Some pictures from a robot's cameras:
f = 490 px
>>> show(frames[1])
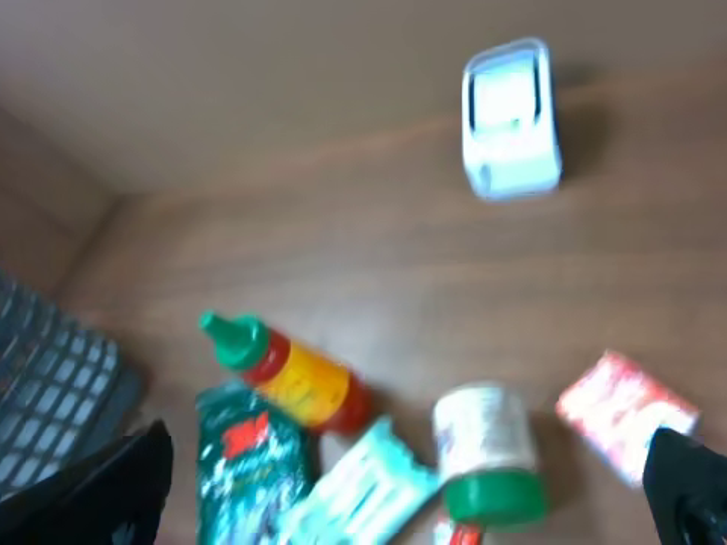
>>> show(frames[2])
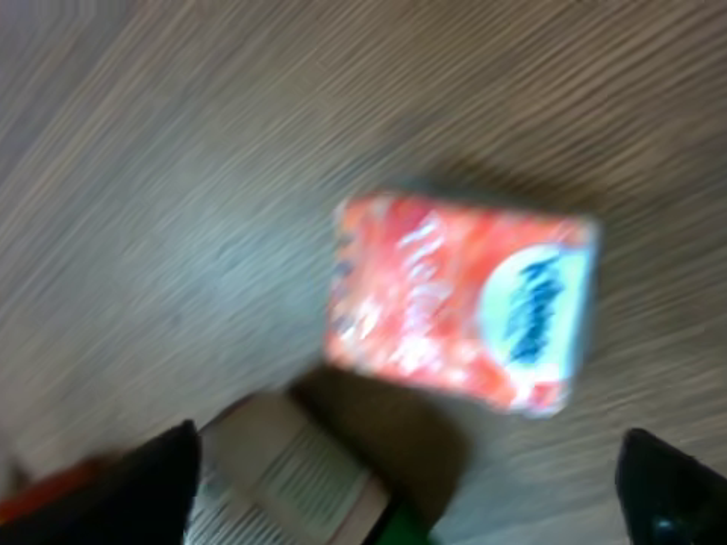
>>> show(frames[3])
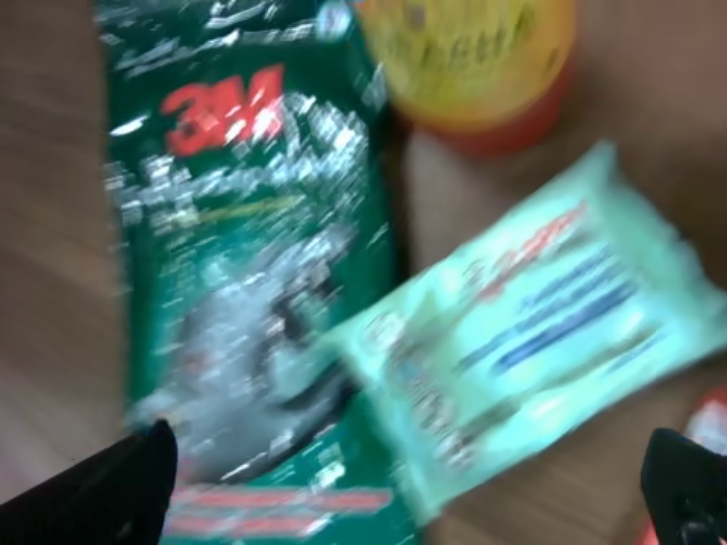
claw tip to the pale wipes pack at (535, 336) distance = 0.08 m.
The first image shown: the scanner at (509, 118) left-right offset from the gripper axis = Right by 0.09 m.
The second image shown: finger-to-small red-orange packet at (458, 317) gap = 0.05 m.
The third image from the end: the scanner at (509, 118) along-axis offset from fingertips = 0.42 m.
